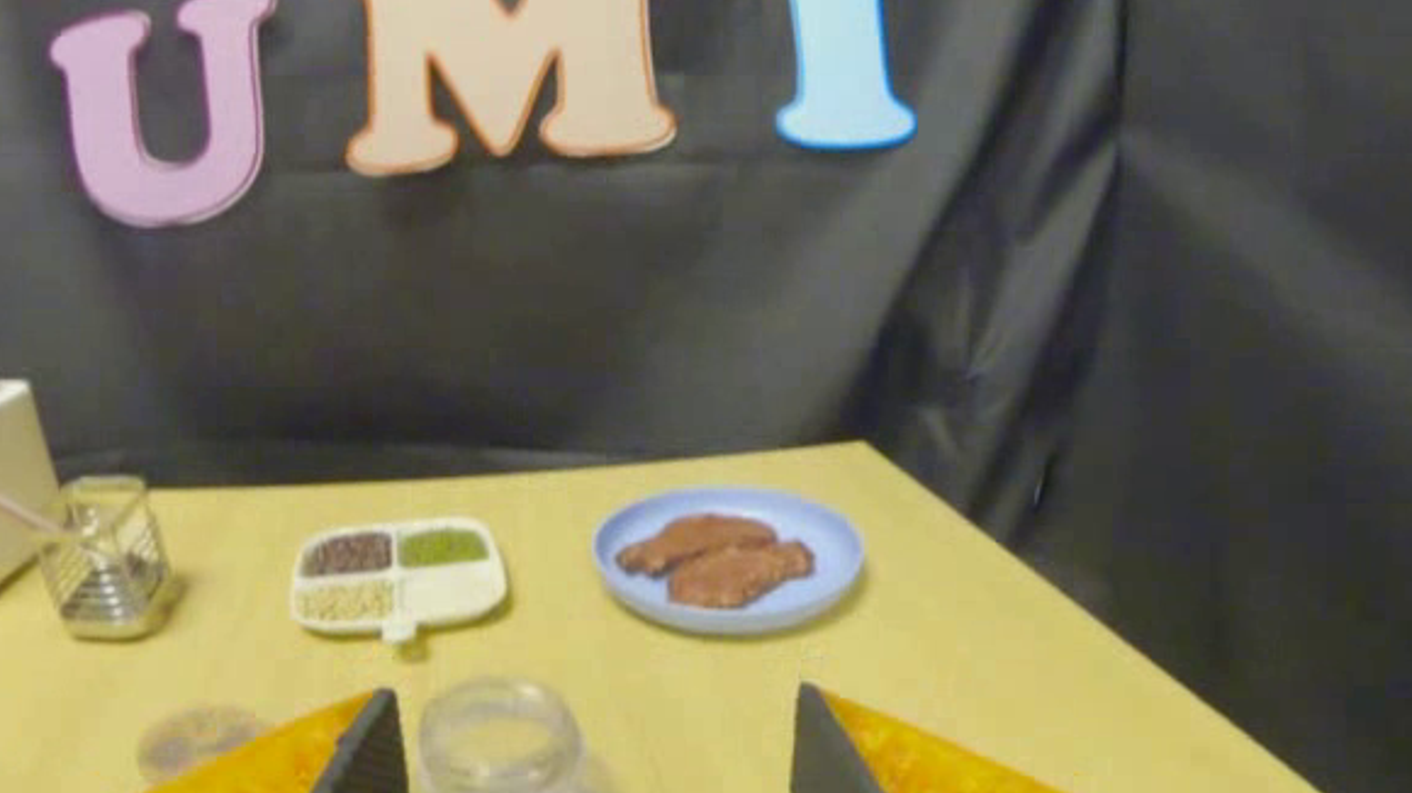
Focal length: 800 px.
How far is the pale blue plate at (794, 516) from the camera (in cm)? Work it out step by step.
Real size: about 18.0 cm
Edges: (595, 560), (863, 560)
Size in the image = 863 - 595 = 268 px
Distance from the camera = focal length * real size / size in the image = 800 * 18.0 / 268 = 53.7 cm
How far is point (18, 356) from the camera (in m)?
0.820
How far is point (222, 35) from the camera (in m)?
0.696
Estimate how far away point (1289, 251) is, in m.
0.572
